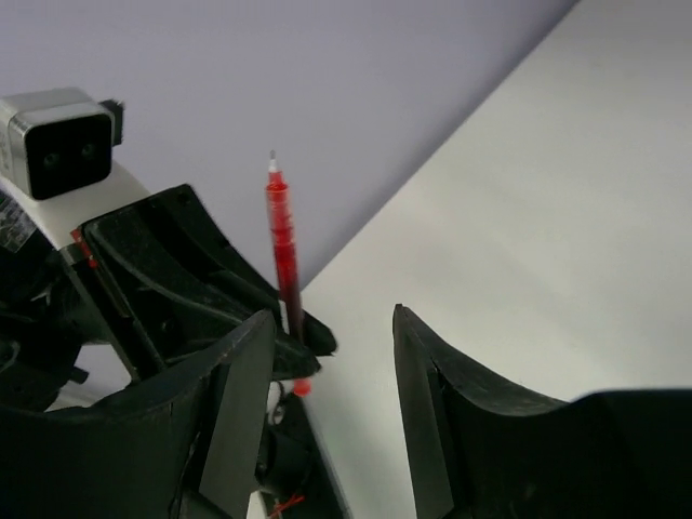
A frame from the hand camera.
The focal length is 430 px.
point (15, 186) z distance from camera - 0.197 metres
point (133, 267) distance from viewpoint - 0.199 metres
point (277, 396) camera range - 0.569 metres
